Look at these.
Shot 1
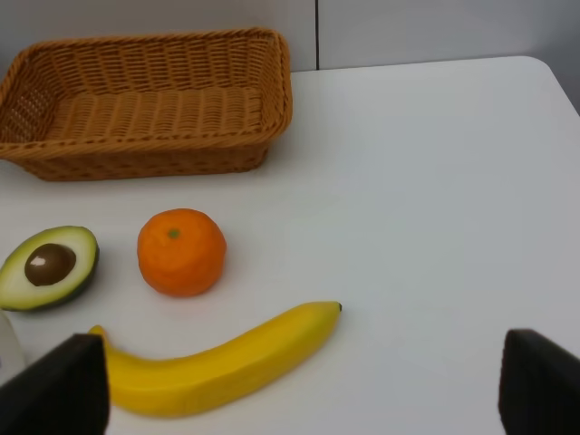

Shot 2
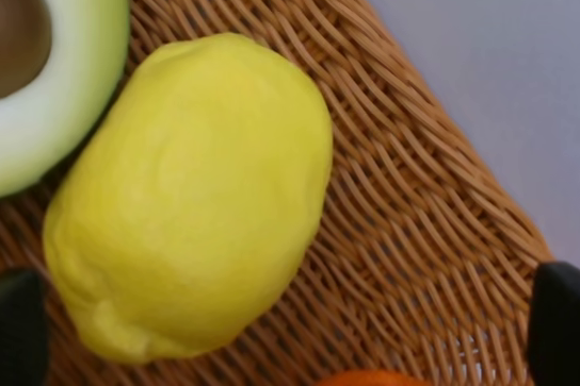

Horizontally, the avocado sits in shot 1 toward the left.
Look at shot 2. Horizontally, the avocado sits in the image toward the left.
